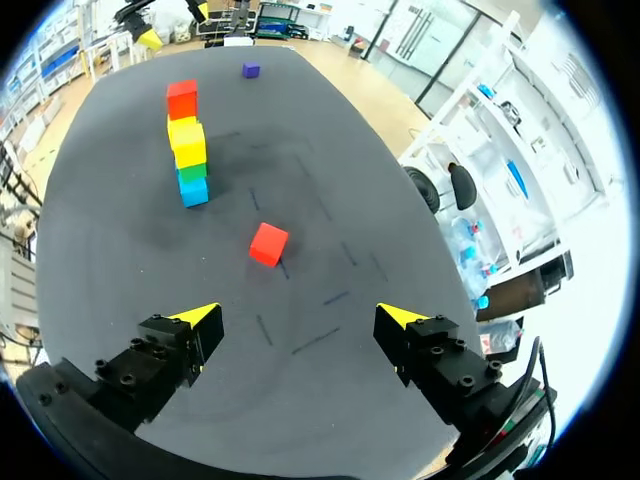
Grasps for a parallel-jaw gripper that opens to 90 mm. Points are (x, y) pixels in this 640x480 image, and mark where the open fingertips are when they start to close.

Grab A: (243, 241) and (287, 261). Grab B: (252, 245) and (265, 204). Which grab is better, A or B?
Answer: A

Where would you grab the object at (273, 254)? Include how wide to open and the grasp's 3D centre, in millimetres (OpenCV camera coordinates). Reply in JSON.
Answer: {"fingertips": [[245, 238], [288, 258]], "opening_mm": 51, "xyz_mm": [-42, 16, 224]}

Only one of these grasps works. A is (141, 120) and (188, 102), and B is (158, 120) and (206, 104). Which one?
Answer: B

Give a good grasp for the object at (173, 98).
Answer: [[162, 110], [216, 137]]

